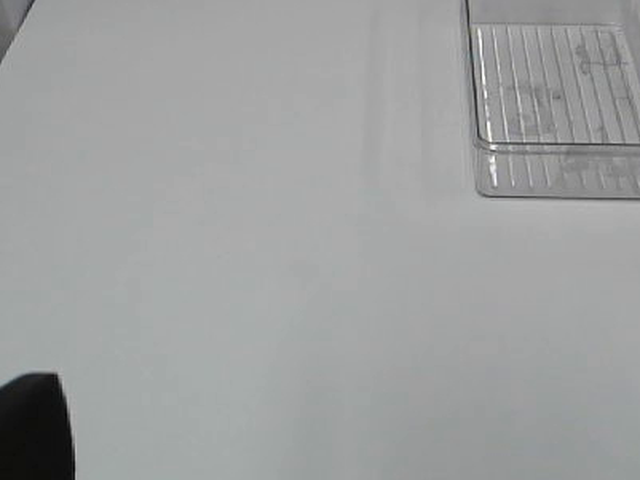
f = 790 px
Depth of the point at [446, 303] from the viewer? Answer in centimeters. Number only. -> 42.5
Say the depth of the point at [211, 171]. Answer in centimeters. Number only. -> 49.3
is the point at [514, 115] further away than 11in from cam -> Yes.
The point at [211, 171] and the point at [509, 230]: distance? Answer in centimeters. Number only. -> 18.6
